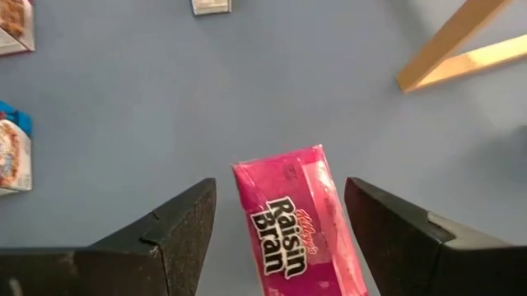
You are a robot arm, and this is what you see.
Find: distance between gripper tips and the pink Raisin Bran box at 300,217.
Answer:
About 0.015 metres from the pink Raisin Bran box at 300,217.
